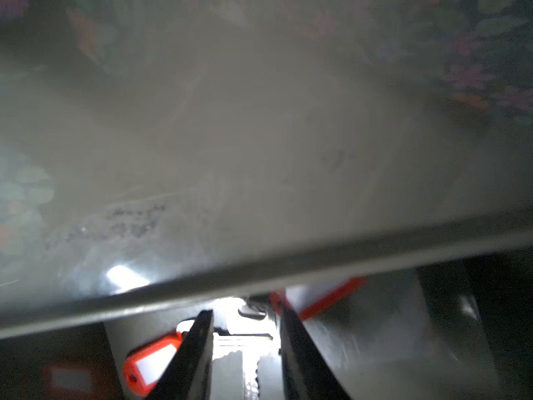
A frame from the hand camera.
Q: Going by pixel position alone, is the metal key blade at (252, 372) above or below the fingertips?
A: below
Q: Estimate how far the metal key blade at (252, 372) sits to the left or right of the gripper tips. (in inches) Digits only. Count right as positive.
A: +0.2
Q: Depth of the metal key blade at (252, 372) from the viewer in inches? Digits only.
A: 4.5
